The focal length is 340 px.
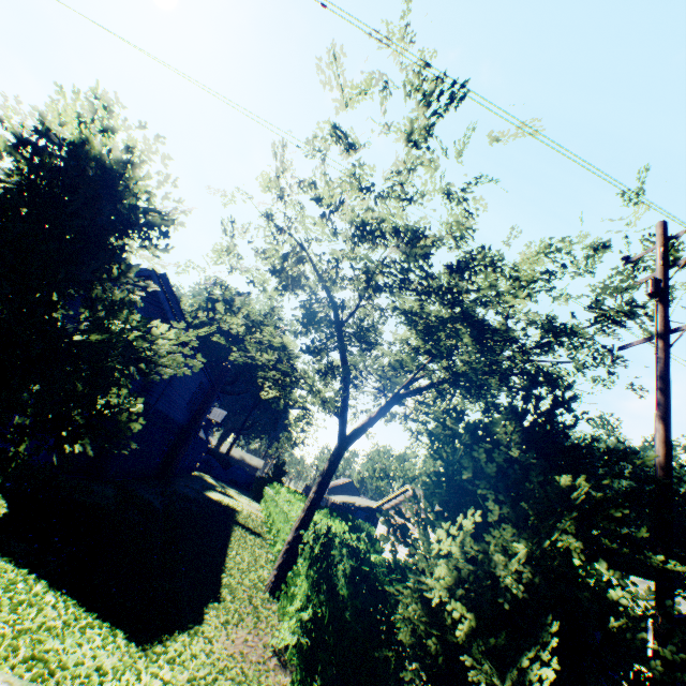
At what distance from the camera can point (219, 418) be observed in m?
35.9

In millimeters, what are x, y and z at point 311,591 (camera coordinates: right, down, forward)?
(-754, 5917, 8180)

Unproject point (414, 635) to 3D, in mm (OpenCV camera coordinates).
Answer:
(929, 3805, 4469)

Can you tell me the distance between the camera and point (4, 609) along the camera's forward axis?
602 cm

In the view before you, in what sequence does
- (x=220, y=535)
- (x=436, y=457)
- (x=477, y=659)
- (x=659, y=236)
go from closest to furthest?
(x=477, y=659), (x=659, y=236), (x=220, y=535), (x=436, y=457)

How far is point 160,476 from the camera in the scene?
73.5 feet

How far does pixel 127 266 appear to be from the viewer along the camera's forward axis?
5059 mm

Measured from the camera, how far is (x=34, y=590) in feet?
22.7

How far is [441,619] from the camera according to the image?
13.5 feet

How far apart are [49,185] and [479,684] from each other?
7.56 meters

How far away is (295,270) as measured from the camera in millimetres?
14328

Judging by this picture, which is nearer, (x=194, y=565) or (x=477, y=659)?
(x=477, y=659)

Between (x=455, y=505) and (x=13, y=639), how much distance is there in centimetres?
740

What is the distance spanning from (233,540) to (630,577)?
27.6m

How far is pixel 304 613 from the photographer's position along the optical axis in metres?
7.88

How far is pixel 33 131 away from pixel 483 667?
7596 millimetres

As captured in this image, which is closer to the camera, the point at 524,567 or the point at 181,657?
the point at 524,567

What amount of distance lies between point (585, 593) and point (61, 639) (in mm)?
8159

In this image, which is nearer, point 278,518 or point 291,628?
point 291,628

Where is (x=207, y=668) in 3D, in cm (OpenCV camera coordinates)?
(-274, 658, 693)

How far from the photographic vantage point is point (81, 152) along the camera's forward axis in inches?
154

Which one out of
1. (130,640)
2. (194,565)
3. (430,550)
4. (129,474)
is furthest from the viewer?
(129,474)

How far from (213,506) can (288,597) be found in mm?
13738
